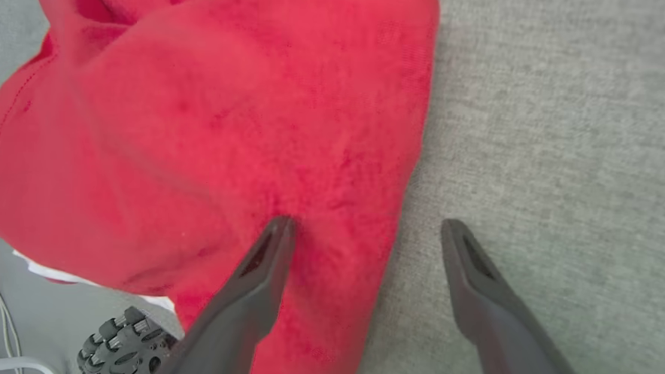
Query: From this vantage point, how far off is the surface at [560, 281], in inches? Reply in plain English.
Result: The surface at [560, 281] lies at roughly 3.7 inches from the camera.
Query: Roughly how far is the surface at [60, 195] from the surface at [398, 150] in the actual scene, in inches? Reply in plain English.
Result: Straight-line distance, the surface at [60, 195] to the surface at [398, 150]: 5.4 inches.
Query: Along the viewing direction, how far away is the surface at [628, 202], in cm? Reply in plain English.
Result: The surface at [628, 202] lies at roughly 8.8 centimetres from the camera.
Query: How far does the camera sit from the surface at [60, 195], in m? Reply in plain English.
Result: The distance from the camera to the surface at [60, 195] is 0.150 metres.
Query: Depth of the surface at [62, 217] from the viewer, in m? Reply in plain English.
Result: The depth of the surface at [62, 217] is 0.150 metres.
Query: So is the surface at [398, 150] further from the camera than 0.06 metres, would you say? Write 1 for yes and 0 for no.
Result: 1
